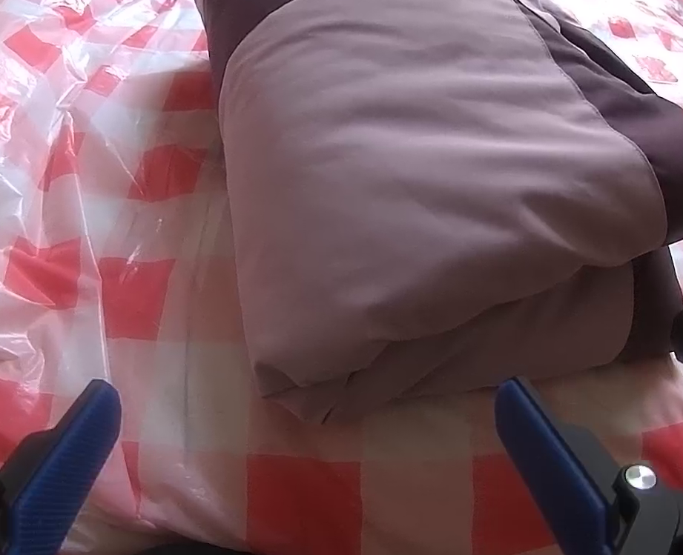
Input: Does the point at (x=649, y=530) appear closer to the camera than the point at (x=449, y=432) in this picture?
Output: Yes.
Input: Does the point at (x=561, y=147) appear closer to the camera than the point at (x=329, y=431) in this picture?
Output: Yes.
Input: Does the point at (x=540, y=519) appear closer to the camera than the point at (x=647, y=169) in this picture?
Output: No.
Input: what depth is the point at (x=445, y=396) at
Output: 22.0 cm from the camera.
